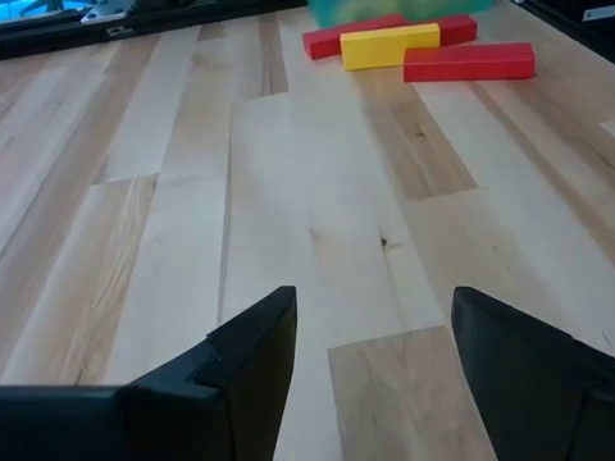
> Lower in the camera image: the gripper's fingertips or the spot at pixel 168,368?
the spot at pixel 168,368
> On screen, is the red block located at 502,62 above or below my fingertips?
above
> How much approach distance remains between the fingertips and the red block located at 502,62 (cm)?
21.2 centimeters
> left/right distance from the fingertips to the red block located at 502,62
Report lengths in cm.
10.2 centimeters right
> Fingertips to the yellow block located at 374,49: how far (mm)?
267 millimeters
